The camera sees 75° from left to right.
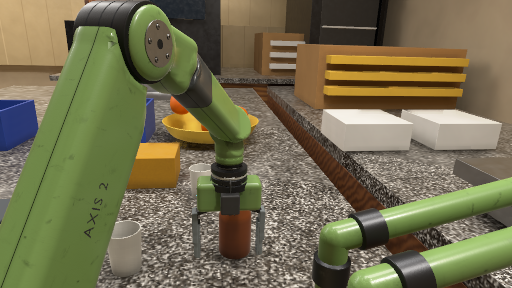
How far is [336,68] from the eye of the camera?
2.21m

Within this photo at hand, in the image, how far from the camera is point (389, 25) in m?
3.67

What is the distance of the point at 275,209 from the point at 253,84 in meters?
2.62

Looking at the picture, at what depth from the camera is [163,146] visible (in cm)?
111.4

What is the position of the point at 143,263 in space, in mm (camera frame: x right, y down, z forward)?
(-233, 247, 690)

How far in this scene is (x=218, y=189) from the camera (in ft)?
1.83

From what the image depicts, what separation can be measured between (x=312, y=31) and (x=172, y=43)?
10.885 feet

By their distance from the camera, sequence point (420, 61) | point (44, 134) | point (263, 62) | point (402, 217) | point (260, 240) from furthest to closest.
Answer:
point (263, 62)
point (420, 61)
point (260, 240)
point (44, 134)
point (402, 217)

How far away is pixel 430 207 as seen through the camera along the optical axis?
0.21 meters

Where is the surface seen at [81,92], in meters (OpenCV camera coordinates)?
(-0.131, -0.039, 0.249)

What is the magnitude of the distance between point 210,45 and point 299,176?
2.63 meters

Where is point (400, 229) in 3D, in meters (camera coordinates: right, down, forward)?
(0.087, 0.052, 0.201)

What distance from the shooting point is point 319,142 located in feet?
5.83

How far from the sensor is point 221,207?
552 mm

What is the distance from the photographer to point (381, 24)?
3.34m

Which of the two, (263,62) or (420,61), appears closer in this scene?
(420,61)

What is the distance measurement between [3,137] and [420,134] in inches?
69.93

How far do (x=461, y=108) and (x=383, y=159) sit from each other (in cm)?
171.2

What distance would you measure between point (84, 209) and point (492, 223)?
39.55 inches

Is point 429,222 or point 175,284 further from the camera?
point 175,284

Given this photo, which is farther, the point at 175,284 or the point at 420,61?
the point at 420,61

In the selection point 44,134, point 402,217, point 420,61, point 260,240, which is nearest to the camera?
point 402,217

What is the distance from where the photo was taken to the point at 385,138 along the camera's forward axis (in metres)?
1.42
